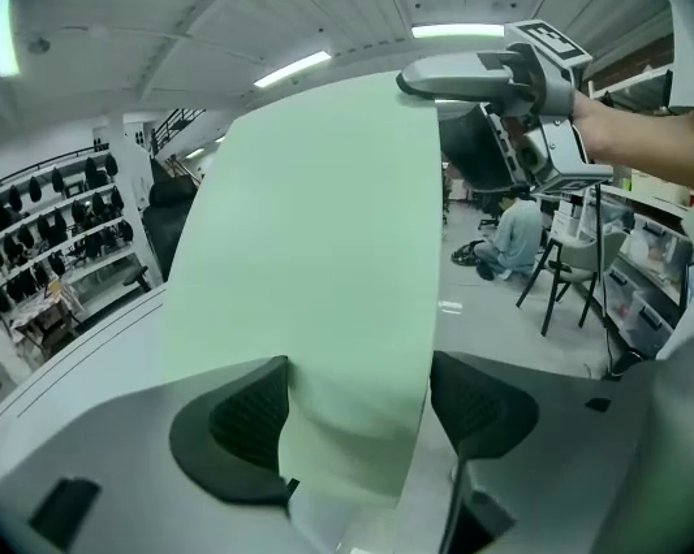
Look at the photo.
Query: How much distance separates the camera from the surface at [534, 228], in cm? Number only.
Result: 120.2
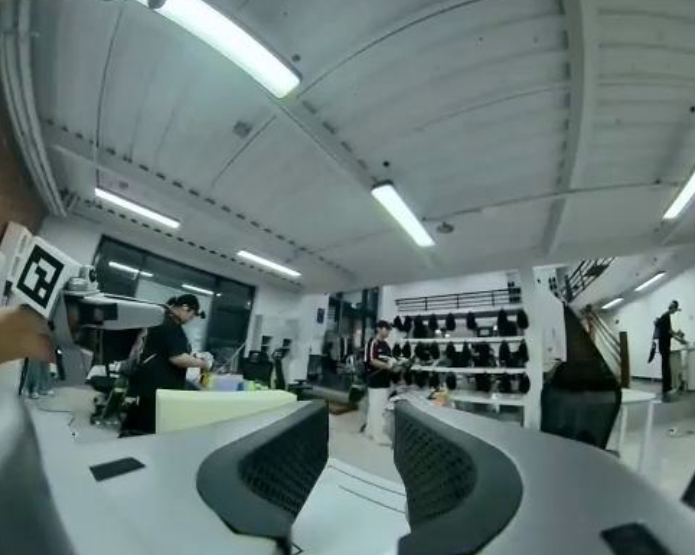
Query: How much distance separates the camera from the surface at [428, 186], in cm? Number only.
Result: 215.4
